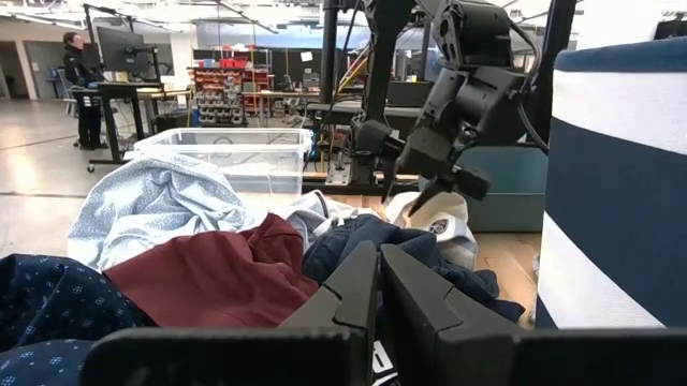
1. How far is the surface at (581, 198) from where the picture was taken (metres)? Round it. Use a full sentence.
The surface at (581, 198) is at a depth of 0.19 m.
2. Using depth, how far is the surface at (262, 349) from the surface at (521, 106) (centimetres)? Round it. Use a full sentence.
The estimated distance from the surface at (521, 106) to the surface at (262, 349) is 41 cm.
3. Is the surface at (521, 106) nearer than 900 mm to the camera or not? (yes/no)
yes
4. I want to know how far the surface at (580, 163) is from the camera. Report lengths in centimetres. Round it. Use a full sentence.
Measured from the camera, the surface at (580, 163) is 19 cm away.
